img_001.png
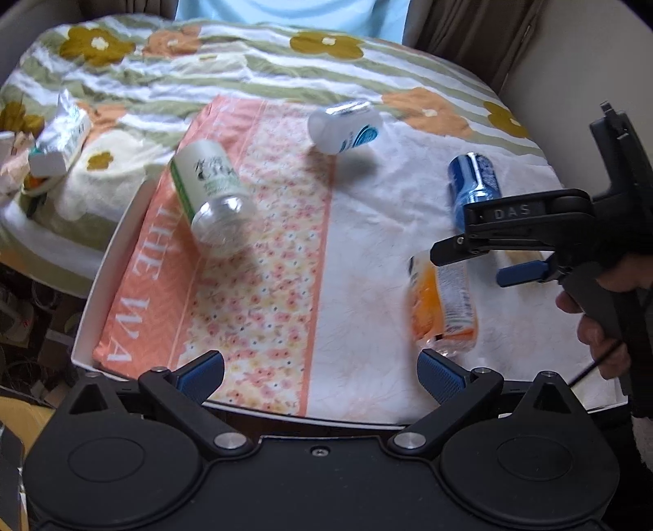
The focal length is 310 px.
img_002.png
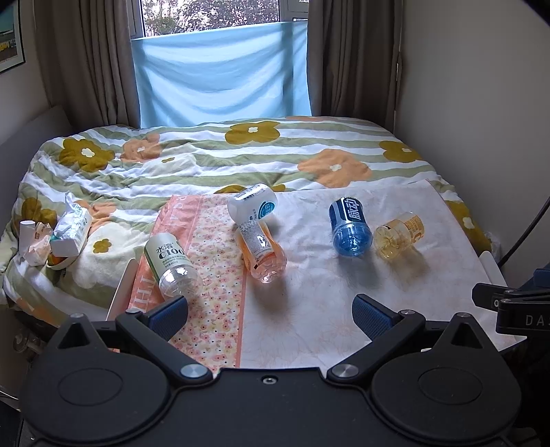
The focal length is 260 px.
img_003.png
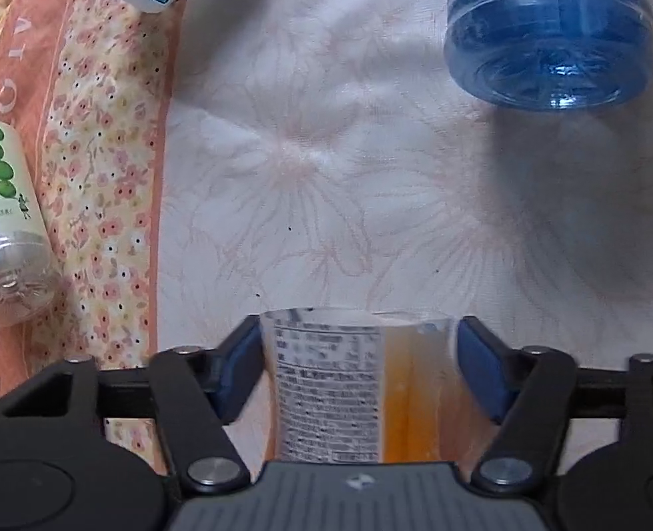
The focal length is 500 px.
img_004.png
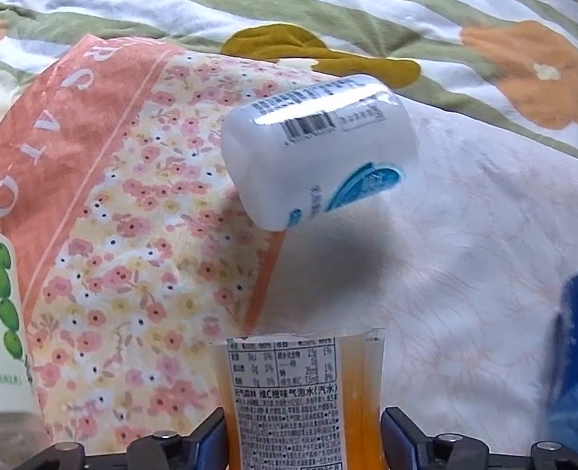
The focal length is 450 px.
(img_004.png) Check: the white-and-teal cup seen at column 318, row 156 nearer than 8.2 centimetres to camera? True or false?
False

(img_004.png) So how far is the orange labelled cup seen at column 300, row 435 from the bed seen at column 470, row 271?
The distance is about 14.8 centimetres.

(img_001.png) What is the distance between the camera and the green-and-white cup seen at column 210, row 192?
Somewhere near 23.3 centimetres.

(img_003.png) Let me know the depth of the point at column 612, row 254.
14.8 centimetres or so.

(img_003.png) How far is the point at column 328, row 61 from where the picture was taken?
Its depth is about 19.0 centimetres.

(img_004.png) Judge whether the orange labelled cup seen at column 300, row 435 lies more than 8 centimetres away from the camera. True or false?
True

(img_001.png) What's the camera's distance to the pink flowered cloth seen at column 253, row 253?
The pink flowered cloth seen at column 253, row 253 sits about 28.4 centimetres away.

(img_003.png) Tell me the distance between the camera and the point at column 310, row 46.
Somewhere near 19.3 centimetres.

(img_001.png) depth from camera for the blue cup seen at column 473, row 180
Maybe 30.4 centimetres.

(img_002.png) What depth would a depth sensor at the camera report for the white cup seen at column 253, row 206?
Roughly 44.5 centimetres.

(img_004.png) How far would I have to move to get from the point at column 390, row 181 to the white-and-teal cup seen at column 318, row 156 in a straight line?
Estimated: 4.2 centimetres.

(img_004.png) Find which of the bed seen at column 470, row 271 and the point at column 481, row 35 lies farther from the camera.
The farther one is the point at column 481, row 35.

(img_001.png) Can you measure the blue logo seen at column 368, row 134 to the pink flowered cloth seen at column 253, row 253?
They're about 20.0 centimetres apart.

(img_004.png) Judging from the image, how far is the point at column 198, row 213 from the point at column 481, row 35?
I'd say 61.3 centimetres.

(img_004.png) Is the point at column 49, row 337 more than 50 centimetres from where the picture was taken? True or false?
False

